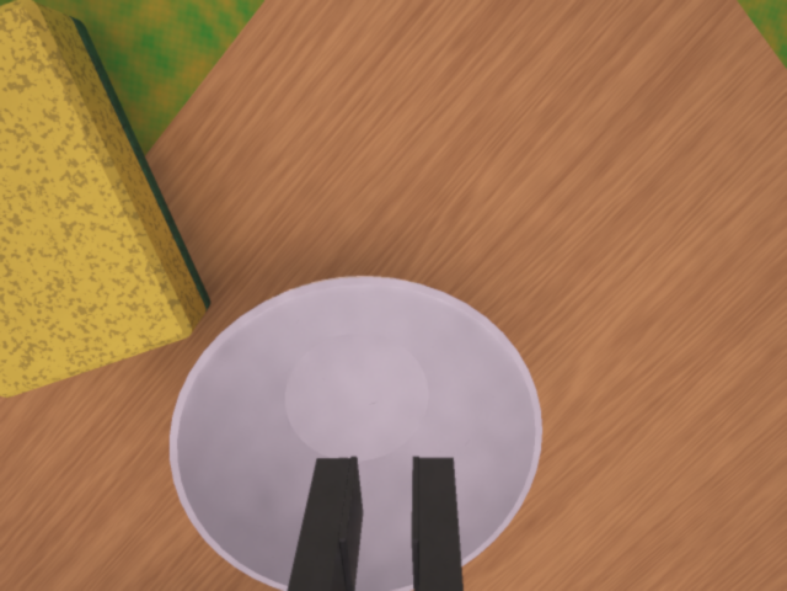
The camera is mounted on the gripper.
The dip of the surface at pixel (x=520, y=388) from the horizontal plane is 73 deg.
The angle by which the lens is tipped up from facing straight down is 19 deg.
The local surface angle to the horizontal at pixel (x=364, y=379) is 0 deg.
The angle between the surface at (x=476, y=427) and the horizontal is 45 deg.
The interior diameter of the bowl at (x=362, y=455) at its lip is 9.9 centimeters.
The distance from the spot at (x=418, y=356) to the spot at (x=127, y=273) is 8.9 centimeters.
